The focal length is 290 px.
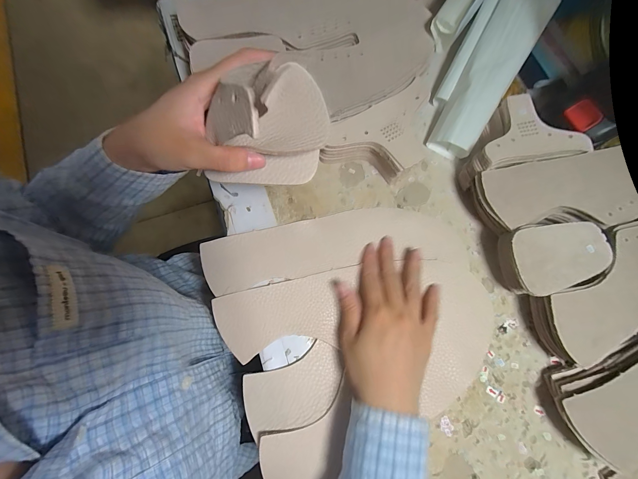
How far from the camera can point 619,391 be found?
0.256 m

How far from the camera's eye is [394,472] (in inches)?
8.41

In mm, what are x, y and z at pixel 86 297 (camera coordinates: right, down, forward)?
(-142, 35, 177)

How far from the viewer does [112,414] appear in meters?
0.182

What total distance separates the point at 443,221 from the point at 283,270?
0.192 meters

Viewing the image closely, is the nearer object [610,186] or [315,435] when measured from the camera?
[315,435]

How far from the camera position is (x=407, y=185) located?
348 mm

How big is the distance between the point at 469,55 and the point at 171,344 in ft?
1.450

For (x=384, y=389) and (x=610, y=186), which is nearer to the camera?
(x=384, y=389)

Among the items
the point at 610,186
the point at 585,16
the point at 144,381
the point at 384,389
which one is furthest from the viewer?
the point at 585,16

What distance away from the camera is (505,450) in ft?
0.928

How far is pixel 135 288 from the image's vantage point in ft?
0.688

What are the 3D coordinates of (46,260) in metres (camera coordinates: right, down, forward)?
(-0.155, 0.012, 0.166)

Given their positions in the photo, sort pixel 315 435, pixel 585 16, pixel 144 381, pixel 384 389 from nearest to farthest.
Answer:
1. pixel 144 381
2. pixel 384 389
3. pixel 315 435
4. pixel 585 16

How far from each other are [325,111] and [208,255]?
20.3 cm

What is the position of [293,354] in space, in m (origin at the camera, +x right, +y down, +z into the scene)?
(-0.026, 0.117, 0.296)

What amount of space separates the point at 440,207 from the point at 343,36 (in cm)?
22.9

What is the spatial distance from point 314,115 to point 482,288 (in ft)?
0.851

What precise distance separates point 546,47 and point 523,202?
0.823 feet

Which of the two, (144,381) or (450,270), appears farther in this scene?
(450,270)

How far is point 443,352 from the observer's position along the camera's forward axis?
11.85 inches

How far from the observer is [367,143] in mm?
309

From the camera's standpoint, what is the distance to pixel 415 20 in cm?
34.9
